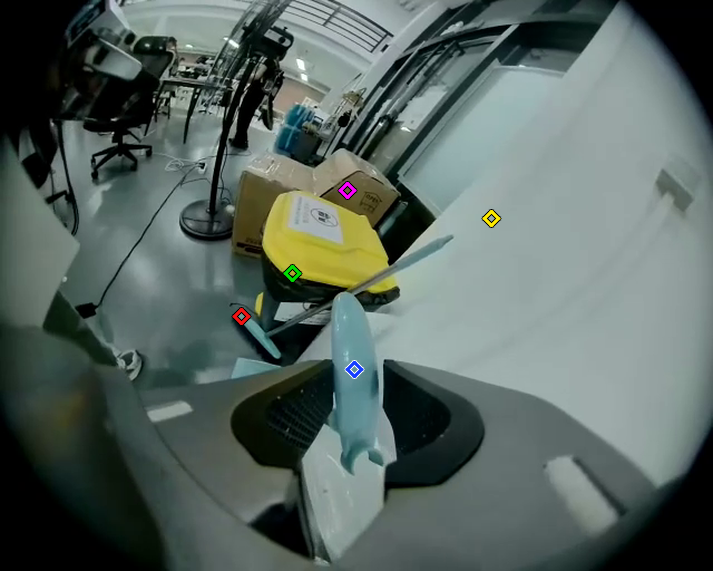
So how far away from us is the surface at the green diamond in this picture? In camera coordinates, the surface at the green diamond has a depth of 0.324 m.
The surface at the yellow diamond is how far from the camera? In camera coordinates, the surface at the yellow diamond has a depth of 0.290 m.
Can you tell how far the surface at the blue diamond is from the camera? Relative to the camera, the surface at the blue diamond sits at a depth of 0.096 m.
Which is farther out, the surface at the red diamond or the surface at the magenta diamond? Out of the surface at the red diamond and the surface at the magenta diamond, the one further from the camera is the surface at the magenta diamond.
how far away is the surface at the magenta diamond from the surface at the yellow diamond The segment joining the surface at the yellow diamond and the surface at the magenta diamond has a length of 0.607 m.
